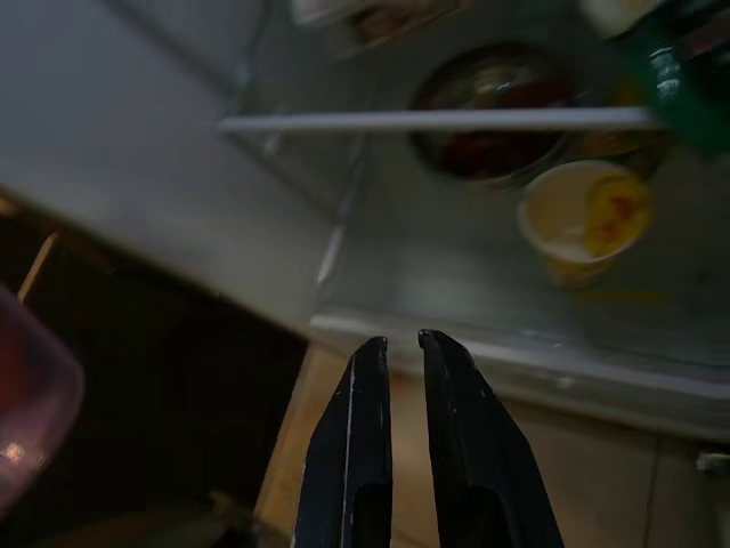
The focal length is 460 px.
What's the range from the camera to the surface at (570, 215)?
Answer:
~398 mm
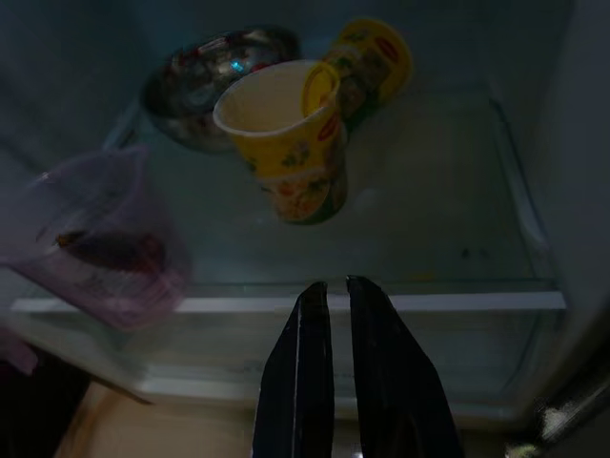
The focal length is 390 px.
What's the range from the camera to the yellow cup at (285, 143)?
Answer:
~247 mm
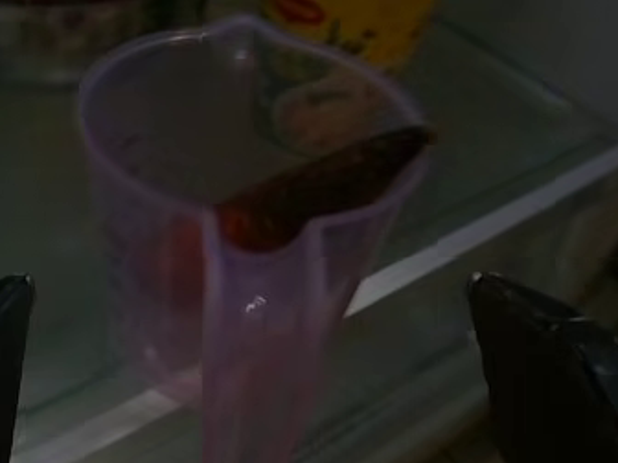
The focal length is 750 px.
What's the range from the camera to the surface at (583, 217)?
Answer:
~478 mm
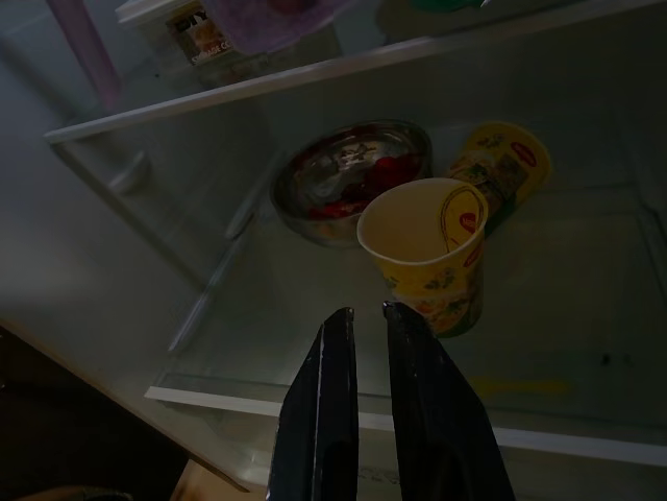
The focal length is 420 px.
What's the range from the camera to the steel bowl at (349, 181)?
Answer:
~468 mm
